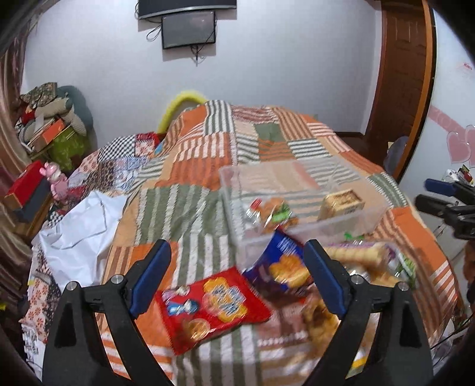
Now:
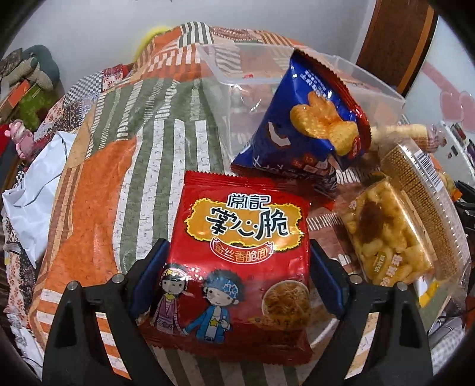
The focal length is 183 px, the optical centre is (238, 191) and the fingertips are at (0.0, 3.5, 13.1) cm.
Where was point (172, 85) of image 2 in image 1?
[201, 195]
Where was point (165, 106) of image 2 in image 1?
[198, 220]
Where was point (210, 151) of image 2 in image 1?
[229, 260]
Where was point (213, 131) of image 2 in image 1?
[231, 245]
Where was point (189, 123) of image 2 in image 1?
[215, 238]
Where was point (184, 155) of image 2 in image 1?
[212, 262]
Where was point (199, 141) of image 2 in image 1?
[222, 253]
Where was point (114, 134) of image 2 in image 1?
[159, 234]
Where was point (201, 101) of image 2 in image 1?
[223, 215]
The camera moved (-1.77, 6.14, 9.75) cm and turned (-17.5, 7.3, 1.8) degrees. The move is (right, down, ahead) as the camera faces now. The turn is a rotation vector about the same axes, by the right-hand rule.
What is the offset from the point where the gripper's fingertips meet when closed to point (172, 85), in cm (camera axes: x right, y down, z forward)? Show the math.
Match in image 1: (201, 195)
Lens distortion: too large to triangulate
Depth ≈ 21.6 cm
Right of the camera ≈ -9.3 cm
Down from the camera ≈ -15.0 cm
From the fingertips = (right, down, depth) - fingertips = (-9.3, -15.0, 21.6) - (0.0, 3.5, 13.1) = (-9.3, -18.5, 8.5) cm
Between the fingers? no
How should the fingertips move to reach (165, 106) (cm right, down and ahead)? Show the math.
Match in image 1: (198, 220)
Lens distortion: too large to triangulate
Depth ≈ 18.7 cm
Right of the camera ≈ -8.6 cm
Down from the camera ≈ -10.1 cm
From the fingertips = (right, down, depth) - fingertips = (-8.6, -10.1, 18.7) - (0.0, 3.5, 13.1) = (-8.6, -13.6, 5.6) cm
Between the fingers? no
